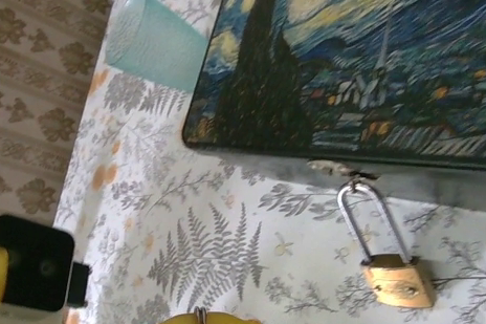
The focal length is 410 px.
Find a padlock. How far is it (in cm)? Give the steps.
Location: (399, 282)
Edge pixels: (342, 186), (414, 307)
Apparent size = sqrt((414 - 342)^2 + (307 - 186)^2) = 141 px
Physical size ≈ 7.2 cm
Distance from the camera = focal length * physical size / apparent size = 410 * 7.2 / 141 = 20.9 cm
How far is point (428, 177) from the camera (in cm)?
15.8
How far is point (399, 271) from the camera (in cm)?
20.0
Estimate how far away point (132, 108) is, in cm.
57.0
